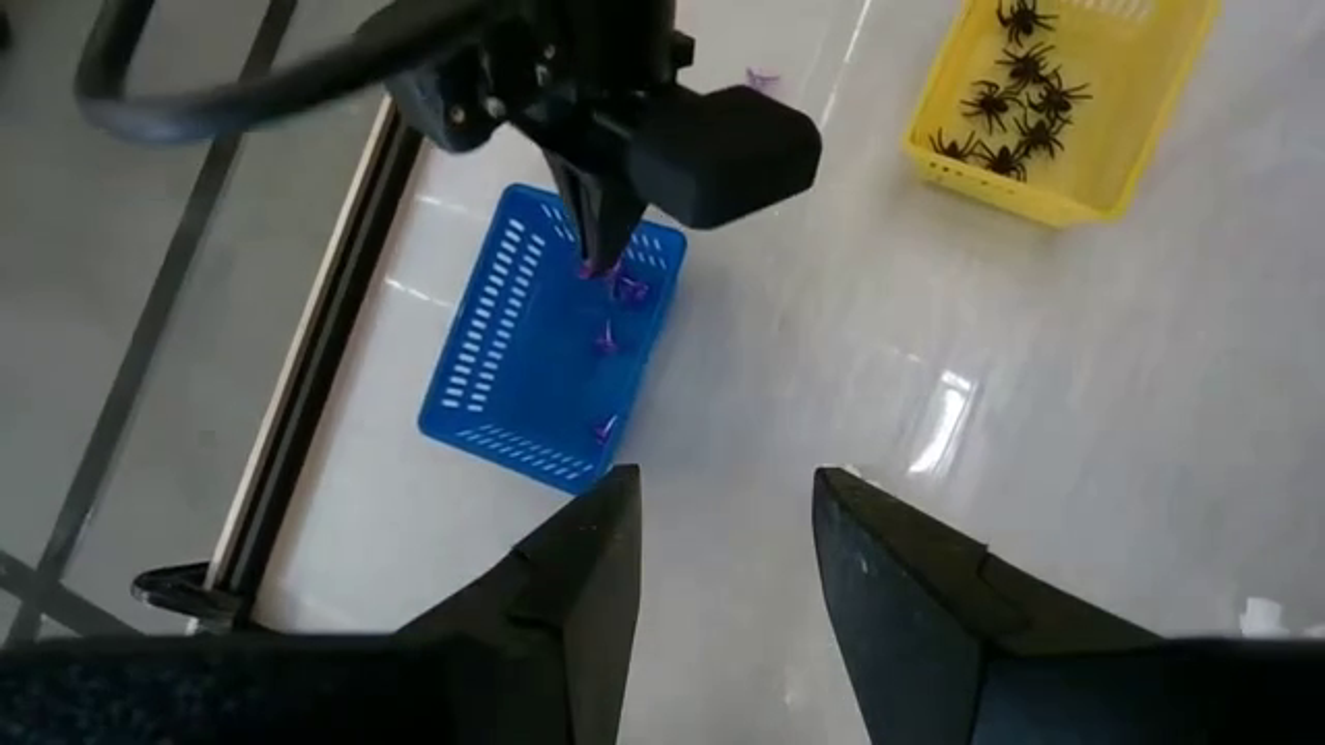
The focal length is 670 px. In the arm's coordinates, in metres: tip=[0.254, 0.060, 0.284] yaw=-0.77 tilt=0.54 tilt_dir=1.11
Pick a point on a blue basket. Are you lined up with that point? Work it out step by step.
Blue basket: at (531, 390)
Where the gripper would land: (779, 489)
Error right in the picture ~ -0.152 m
Error up in the picture ~ 0.063 m
Picture right, in the arm's axes = (cos(yaw), sin(yaw)) = (cos(-0.77), sin(-0.77)) = (0.718, -0.696)
Picture up, in the arm's axes = (-sin(yaw), cos(yaw)) = (0.696, 0.718)
Move = error right * picture right + error up * picture up = -0.152 * (0.718, -0.696) + 0.063 * (0.696, 0.718) = (-0.065, 0.151) m
New position = tip + move = (0.254, 0.060) + (-0.065, 0.151) = (0.189, 0.211) m
Distance to move = sqrt((-0.065)**2 + 0.151**2) = 0.164 m
Lined up (within 0.02 m)? 0.164 >= 0.02, so no
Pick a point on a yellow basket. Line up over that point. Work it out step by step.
Yellow basket: at (1125, 42)
Where the gripper would land: (779, 489)
Error right in the picture ~ 0.203 m
Error up in the picture ~ 0.248 m
Picture right, in the arm's axes = (cos(yaw), sin(yaw)) = (cos(-0.77), sin(-0.77)) = (0.718, -0.696)
Picture up, in the arm's axes = (-sin(yaw), cos(yaw)) = (0.696, 0.718)
Move = error right * picture right + error up * picture up = 0.203 * (0.718, -0.696) + 0.248 * (0.696, 0.718) = (0.318, 0.037) m
New position = tip + move = (0.254, 0.060) + (0.318, 0.037) = (0.572, 0.097) m
Distance to move = sqrt(0.318**2 + 0.037**2) = 0.320 m
Lined up already (within 0.02 m)? 0.320 >= 0.02, so no
